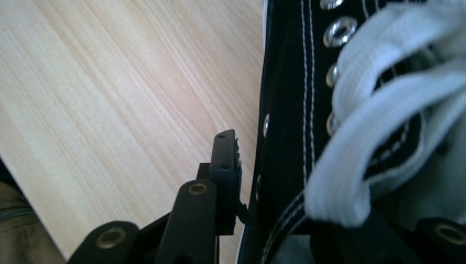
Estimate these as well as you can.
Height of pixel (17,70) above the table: 0.0 cm
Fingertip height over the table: 2.3 cm
